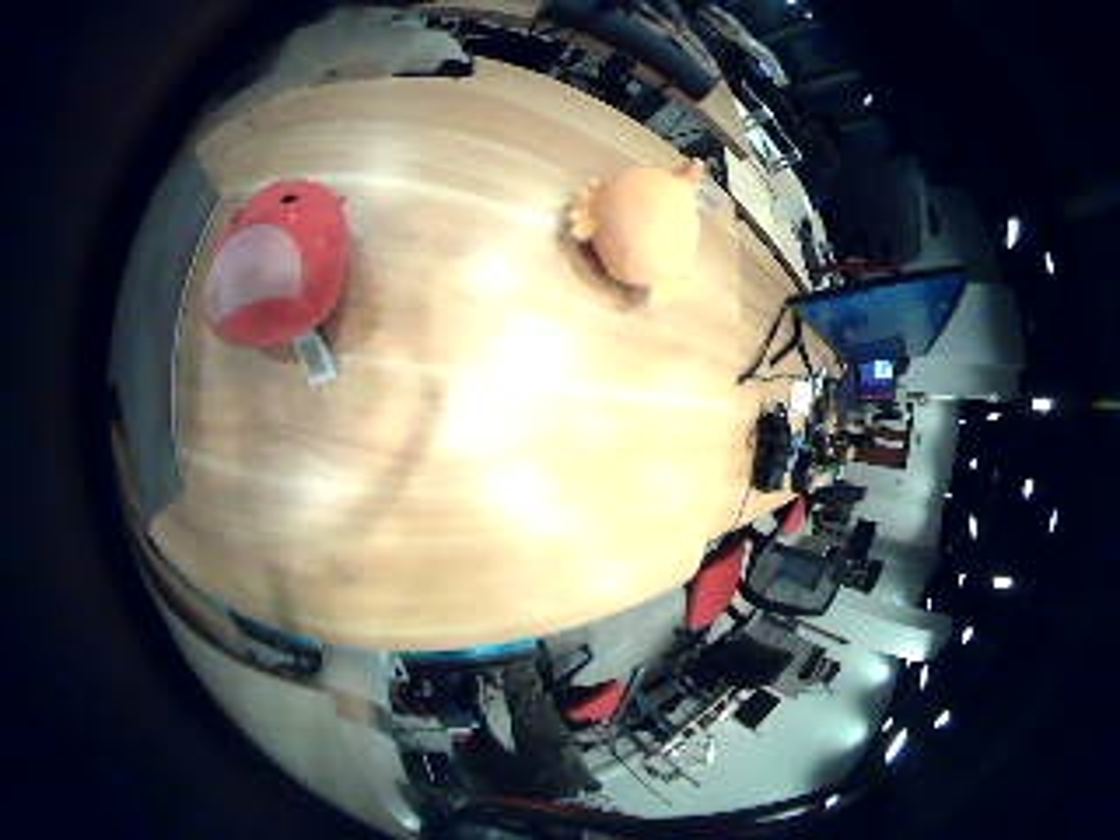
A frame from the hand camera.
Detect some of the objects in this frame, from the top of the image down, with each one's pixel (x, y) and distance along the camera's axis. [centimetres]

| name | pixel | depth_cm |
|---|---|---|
| orange plush toy | [642, 225] | 19.9 |
| red chair | [792, 519] | 143.2 |
| red chair | [712, 589] | 88.7 |

